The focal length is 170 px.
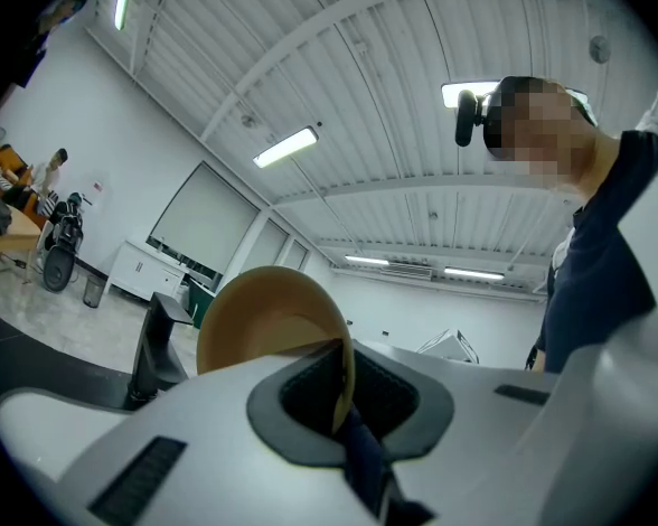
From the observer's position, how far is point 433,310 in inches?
149.49

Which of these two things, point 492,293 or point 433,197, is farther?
point 492,293

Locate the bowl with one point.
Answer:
(270, 320)

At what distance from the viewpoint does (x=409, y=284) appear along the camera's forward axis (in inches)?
173.12

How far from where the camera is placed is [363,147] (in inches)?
69.20

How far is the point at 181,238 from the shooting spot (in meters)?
2.461

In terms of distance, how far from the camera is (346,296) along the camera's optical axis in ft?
17.336

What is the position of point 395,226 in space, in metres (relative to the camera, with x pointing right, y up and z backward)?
(1.227, 0.673, -2.950)

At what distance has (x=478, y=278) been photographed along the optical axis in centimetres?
312.2

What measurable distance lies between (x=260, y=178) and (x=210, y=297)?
235.6 cm

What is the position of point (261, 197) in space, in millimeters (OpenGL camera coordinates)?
(-1435, 1370, -3318)

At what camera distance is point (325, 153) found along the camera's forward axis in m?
2.043

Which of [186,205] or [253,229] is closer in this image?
[186,205]

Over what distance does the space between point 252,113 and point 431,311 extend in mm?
5145

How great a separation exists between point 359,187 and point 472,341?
420.0 cm

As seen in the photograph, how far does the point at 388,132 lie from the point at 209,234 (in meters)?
3.329

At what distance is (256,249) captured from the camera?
3703 mm

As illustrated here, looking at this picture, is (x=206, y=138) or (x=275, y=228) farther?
(x=275, y=228)
